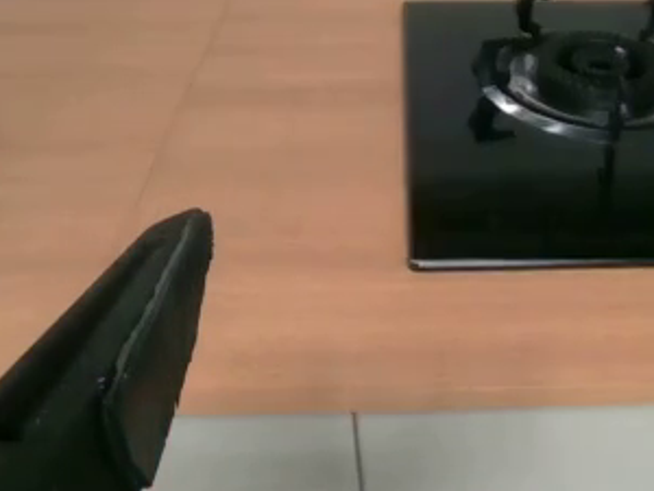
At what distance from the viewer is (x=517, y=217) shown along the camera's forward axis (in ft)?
1.616

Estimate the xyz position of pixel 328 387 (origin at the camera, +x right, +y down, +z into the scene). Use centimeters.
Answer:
(0.2, 7.8, 40.3)

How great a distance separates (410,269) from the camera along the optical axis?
0.464 m

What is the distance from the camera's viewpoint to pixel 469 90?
0.627 metres

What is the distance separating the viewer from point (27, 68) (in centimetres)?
70.8

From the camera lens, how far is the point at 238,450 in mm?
464

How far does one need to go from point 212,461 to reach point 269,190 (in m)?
0.192

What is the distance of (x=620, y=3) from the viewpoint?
0.756 meters

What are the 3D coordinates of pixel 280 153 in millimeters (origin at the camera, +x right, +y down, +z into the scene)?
(-34, -72, 576)

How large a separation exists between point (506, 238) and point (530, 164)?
0.297 ft

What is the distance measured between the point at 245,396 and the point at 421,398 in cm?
9.8

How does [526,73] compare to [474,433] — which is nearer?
[474,433]

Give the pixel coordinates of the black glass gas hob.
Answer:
[652, 140]

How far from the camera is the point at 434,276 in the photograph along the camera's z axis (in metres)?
0.460

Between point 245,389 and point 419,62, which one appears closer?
point 245,389

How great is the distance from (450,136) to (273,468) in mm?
285

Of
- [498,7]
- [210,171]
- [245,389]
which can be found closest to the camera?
[245,389]

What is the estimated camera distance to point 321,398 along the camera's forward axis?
407 mm
